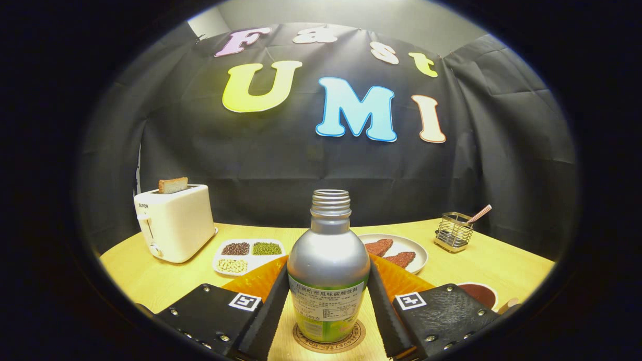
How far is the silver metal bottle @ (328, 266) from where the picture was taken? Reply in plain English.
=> 92 mm from the camera.
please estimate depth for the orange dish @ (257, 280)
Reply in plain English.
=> About 92 mm from the camera.
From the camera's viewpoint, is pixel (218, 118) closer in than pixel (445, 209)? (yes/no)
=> yes
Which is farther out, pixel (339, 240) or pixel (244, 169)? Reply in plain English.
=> Pixel (244, 169) is farther.
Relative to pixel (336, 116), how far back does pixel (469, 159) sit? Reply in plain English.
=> Close to 88 mm.
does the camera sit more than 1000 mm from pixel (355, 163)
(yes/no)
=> no
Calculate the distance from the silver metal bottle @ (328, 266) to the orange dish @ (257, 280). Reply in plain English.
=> Looks like 52 mm.
